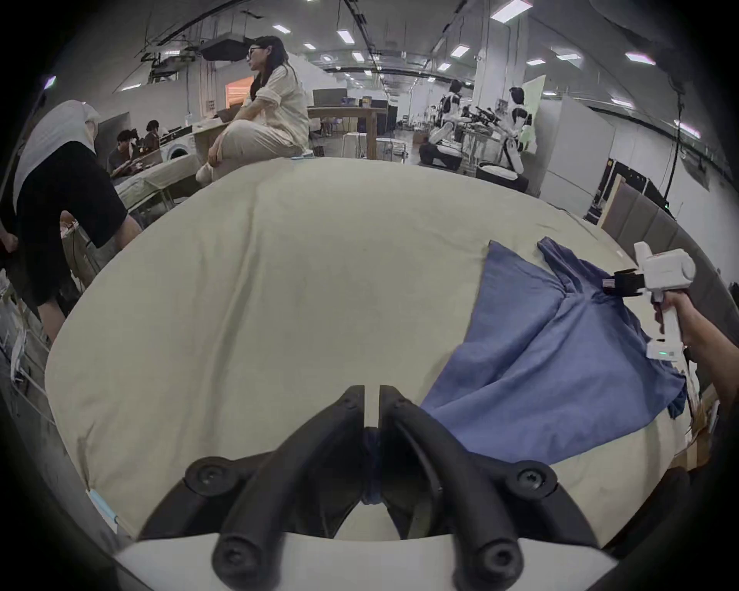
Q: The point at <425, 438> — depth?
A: I'd say 68mm.
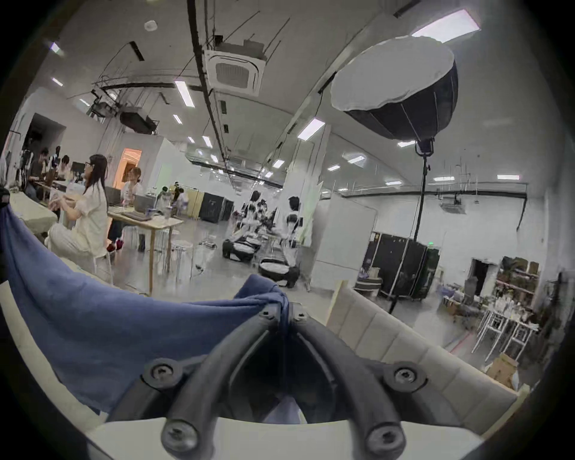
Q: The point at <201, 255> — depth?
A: I'd say 3088mm.
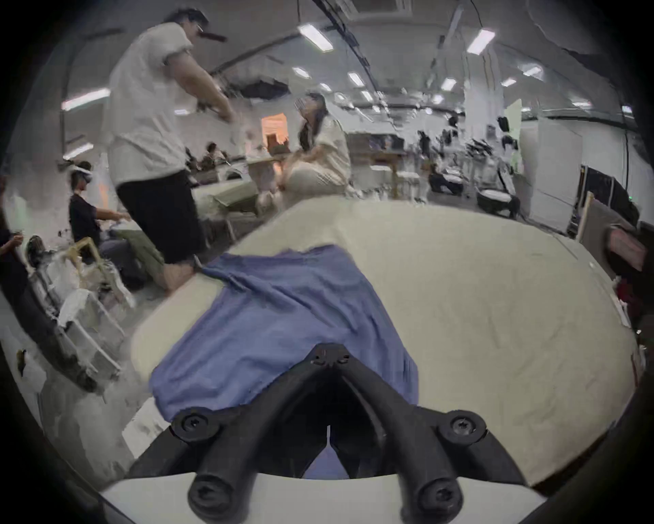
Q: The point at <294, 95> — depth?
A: I'd say 4896mm.
